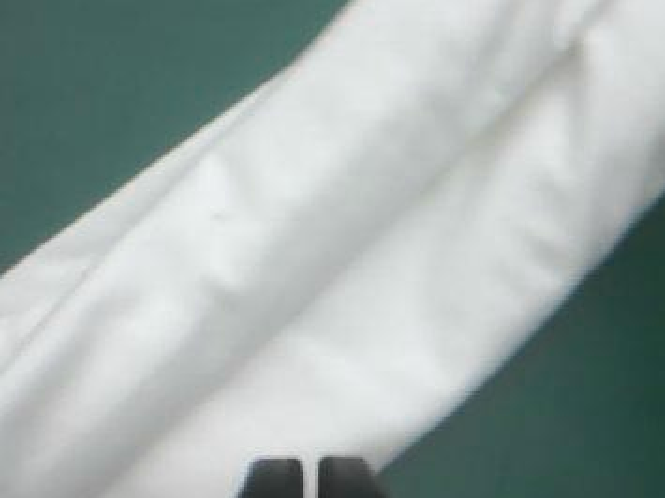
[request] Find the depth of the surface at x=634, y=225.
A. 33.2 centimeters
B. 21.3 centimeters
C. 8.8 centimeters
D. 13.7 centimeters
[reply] A
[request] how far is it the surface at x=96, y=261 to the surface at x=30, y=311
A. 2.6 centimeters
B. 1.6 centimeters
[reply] A
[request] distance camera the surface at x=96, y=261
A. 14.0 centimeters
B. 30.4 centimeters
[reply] B
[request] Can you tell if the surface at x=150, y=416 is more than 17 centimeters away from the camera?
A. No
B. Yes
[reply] B
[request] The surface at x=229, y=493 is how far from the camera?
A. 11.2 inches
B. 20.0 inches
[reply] A
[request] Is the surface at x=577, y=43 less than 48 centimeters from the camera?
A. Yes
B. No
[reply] A
